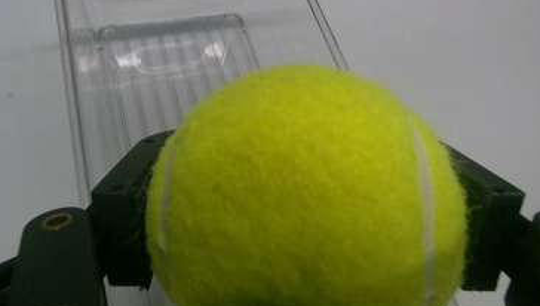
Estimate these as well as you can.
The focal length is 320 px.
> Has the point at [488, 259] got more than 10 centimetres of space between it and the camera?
no
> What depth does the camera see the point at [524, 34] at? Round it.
roughly 29 centimetres
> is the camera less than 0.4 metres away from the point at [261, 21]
yes
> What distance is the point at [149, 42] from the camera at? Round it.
roughly 21 centimetres
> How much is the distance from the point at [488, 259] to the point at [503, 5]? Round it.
roughly 31 centimetres
